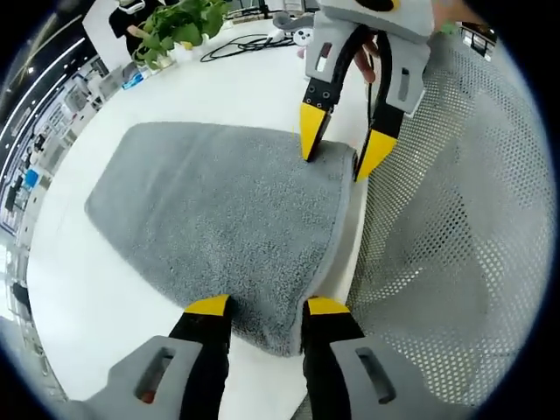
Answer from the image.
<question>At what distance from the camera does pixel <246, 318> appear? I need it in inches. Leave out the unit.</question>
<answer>4.1</answer>
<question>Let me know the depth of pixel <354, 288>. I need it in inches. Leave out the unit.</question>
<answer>4.8</answer>
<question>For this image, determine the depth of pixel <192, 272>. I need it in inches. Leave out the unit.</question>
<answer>4.7</answer>
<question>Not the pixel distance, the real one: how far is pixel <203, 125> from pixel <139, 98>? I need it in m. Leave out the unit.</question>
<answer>0.444</answer>
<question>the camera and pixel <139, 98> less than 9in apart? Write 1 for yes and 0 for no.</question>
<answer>0</answer>
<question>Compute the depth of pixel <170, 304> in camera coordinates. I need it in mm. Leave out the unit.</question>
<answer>129</answer>
